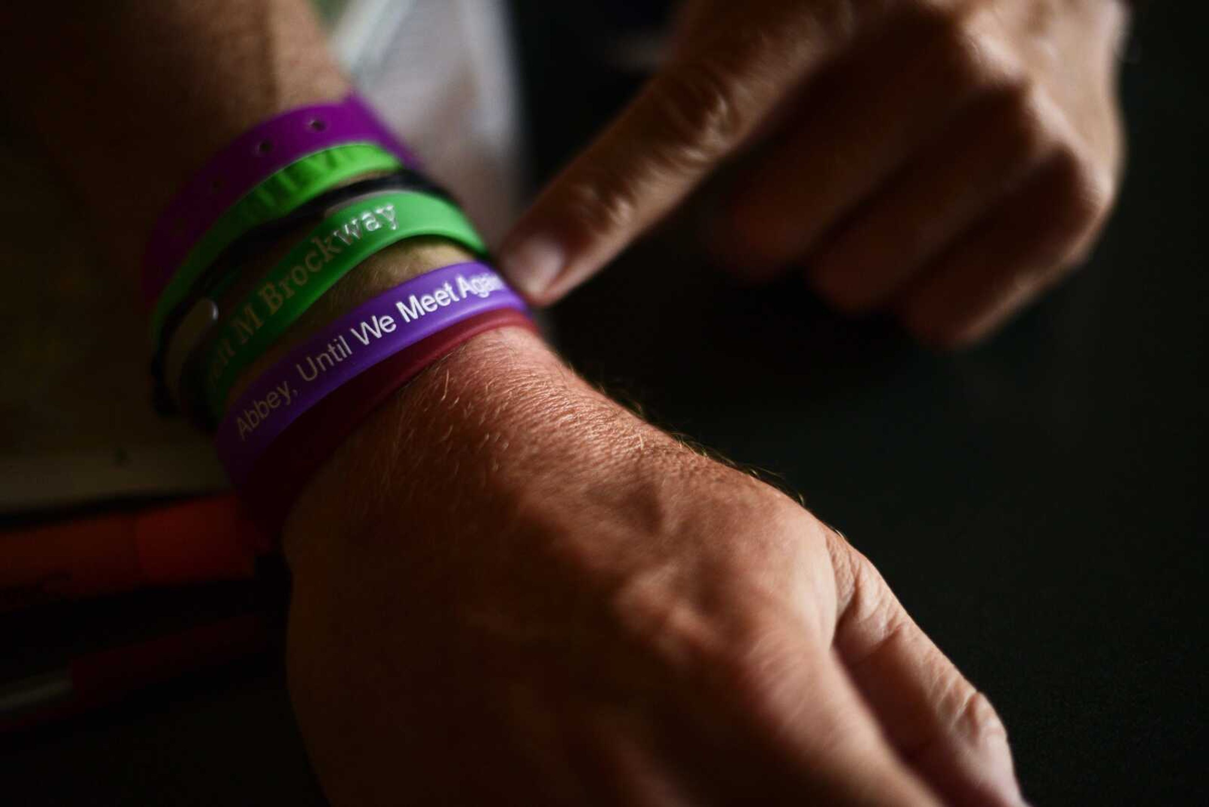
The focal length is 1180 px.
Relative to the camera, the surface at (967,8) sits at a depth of 29.2 cm.
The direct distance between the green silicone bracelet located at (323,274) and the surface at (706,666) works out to 10.6 cm.
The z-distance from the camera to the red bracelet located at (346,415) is 22.2 cm.
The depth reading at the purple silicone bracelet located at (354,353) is 22.2 cm.
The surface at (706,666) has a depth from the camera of 18.8 cm.
